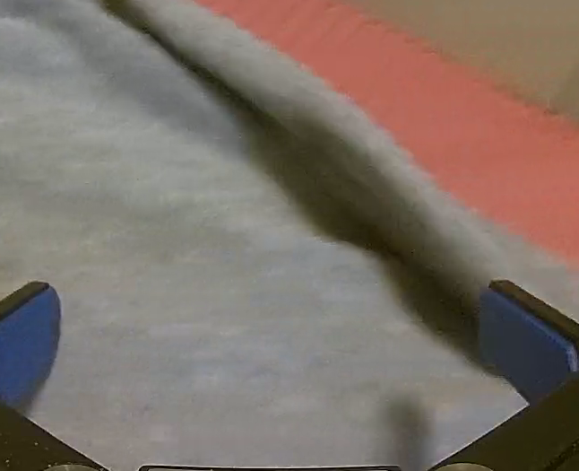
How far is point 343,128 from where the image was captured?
0.765ft

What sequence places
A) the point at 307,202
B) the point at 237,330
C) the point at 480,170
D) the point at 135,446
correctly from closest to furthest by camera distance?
1. the point at 135,446
2. the point at 237,330
3. the point at 307,202
4. the point at 480,170

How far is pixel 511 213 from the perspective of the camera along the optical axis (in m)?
0.300

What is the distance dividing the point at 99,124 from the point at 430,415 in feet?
0.495

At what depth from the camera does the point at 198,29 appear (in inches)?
10.27

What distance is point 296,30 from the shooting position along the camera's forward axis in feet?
1.234

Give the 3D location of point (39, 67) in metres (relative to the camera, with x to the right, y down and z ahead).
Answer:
(-0.098, -0.063, 0.246)

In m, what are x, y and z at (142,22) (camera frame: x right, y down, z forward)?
(-0.062, -0.089, 0.270)

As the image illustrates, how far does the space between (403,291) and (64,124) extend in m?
0.132

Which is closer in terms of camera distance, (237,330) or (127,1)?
(237,330)

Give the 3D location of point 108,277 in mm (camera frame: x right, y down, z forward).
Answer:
(-52, 13, 191)

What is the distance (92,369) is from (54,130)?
0.319 ft

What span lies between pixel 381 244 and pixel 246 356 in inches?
2.88

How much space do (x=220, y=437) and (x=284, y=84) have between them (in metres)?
0.135

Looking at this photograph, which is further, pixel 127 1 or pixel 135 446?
pixel 127 1

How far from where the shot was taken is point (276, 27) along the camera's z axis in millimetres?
370

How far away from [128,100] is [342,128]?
84mm

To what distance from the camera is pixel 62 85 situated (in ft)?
0.802

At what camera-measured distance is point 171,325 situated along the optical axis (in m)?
0.187

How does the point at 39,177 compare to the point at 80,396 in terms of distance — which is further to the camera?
the point at 39,177

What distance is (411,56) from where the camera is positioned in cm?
40.3

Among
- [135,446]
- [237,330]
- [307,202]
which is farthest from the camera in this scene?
[307,202]

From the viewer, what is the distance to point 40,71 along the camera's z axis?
24.6 centimetres
